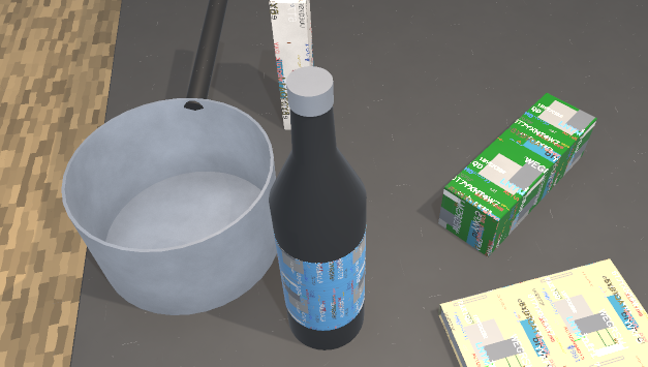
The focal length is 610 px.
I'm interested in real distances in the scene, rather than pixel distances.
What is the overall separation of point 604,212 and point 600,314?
0.15 metres

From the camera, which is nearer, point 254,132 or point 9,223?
point 254,132

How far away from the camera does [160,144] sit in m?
0.70

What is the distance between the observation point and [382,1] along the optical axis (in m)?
0.98

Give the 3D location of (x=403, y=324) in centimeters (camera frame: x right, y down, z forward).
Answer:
(7.9, 14.0, 60.9)

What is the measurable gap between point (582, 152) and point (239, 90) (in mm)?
456

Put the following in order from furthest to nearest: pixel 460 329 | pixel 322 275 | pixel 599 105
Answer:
pixel 599 105 → pixel 460 329 → pixel 322 275

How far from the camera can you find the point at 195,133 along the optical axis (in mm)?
703

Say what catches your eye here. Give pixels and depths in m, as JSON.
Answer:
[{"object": "book", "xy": [557, 346], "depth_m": 0.563}, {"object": "bottle", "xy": [318, 220], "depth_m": 0.448}, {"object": "pot", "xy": [177, 194], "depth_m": 0.726}, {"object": "box", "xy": [515, 173], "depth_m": 0.647}]

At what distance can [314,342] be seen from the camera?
58.6cm

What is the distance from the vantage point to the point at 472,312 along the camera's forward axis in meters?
0.59

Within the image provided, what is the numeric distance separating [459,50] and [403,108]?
6.09 inches

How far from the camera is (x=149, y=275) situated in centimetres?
56.9

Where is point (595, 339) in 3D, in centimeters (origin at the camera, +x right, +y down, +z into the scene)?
(25.5, 14.7, 56.6)

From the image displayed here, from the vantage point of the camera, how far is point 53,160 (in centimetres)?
165.9

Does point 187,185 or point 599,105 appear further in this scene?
point 599,105

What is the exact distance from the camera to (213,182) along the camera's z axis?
2.416ft

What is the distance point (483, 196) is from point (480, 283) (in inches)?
3.59
